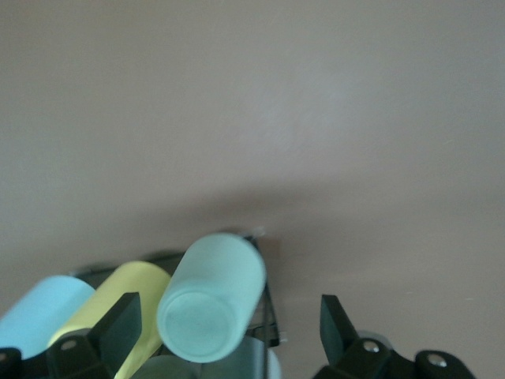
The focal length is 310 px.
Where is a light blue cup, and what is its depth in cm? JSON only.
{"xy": [211, 298], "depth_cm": 20.0}
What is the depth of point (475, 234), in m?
0.344
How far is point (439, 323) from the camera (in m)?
0.358
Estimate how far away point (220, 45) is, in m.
0.332
